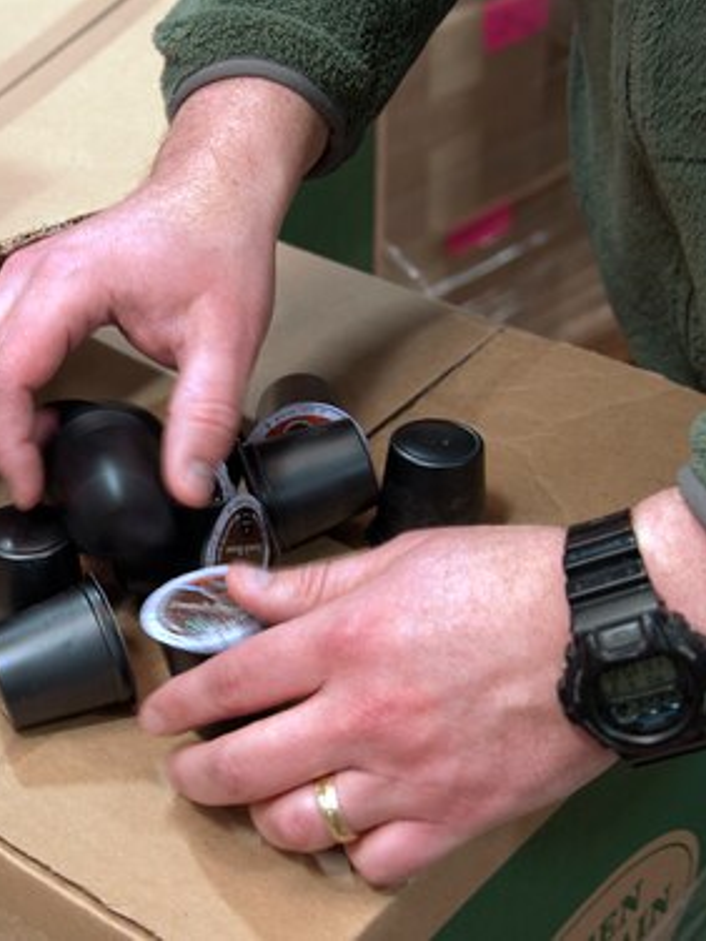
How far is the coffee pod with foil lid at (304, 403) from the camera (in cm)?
76.7
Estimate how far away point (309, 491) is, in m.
0.69
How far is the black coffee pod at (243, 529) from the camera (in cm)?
68.9
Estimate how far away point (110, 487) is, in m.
0.67
